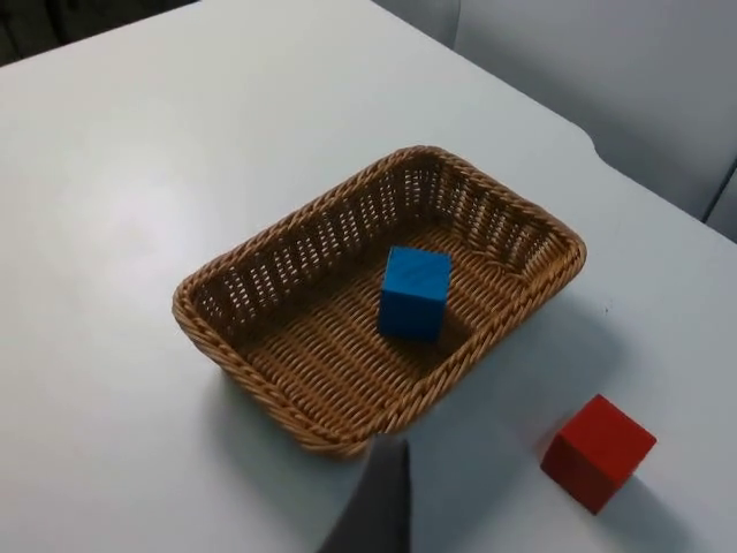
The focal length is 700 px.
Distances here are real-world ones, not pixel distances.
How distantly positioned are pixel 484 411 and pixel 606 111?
0.431 metres

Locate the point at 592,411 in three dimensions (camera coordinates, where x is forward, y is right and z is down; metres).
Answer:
(0.485, 0.155, 0.079)

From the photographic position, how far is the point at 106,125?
0.736m

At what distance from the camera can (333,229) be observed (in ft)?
1.960

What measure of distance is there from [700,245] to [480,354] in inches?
12.43

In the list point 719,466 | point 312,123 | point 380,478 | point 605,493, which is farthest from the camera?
point 312,123

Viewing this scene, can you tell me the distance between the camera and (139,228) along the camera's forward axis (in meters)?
0.641

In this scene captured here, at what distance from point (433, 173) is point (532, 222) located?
0.352 feet

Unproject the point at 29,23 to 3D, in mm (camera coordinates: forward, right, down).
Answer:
(2146, -1025, -829)

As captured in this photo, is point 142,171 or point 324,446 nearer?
point 324,446

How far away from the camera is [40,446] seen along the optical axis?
0.496 meters

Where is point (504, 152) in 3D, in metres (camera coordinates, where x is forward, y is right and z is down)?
(0.754, 0.147, -0.154)

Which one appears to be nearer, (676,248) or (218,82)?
(676,248)

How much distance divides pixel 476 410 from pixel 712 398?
0.191 metres

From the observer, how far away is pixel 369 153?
2.414 ft

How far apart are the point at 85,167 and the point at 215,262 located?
246mm

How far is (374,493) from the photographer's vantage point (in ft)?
0.309

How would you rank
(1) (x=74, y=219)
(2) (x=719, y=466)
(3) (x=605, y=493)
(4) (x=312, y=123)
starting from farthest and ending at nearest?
(4) (x=312, y=123) > (1) (x=74, y=219) > (2) (x=719, y=466) > (3) (x=605, y=493)

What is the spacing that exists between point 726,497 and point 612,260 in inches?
9.20

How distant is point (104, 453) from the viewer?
496mm

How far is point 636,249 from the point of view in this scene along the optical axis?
0.668 meters

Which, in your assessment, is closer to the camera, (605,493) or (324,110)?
(605,493)

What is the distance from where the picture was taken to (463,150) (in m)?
0.751
